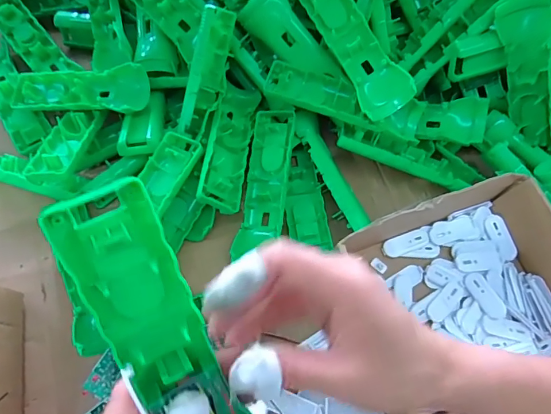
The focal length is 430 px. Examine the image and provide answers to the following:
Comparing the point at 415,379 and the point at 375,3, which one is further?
the point at 375,3

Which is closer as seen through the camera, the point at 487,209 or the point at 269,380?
the point at 269,380

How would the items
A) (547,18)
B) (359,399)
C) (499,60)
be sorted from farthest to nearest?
(499,60), (547,18), (359,399)

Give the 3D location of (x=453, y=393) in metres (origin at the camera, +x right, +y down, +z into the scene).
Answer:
(0.087, 0.091, 0.204)

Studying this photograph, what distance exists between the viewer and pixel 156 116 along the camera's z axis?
448 mm

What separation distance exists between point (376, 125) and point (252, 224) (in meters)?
0.158

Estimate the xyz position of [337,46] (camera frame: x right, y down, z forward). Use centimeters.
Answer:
(6.0, -15.5, 42.0)

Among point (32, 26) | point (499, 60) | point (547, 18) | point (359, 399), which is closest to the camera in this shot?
point (359, 399)

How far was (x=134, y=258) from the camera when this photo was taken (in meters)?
0.190

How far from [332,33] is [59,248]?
33.8 cm

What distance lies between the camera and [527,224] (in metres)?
0.421

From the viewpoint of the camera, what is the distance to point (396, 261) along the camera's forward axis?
0.434 m

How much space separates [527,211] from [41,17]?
60.1 centimetres

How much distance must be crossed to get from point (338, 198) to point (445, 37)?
0.643 feet

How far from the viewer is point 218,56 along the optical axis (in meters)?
0.431

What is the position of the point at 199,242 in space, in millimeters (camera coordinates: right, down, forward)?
(-78, 37, 436)

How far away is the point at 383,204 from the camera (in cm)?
46.6

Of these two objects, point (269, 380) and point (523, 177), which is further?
point (523, 177)

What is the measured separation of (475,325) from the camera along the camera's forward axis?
405 millimetres

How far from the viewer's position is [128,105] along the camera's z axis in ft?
1.416

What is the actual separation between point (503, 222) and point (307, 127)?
22.6 cm

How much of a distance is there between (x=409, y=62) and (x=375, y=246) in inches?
7.59

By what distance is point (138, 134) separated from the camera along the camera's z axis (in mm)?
425
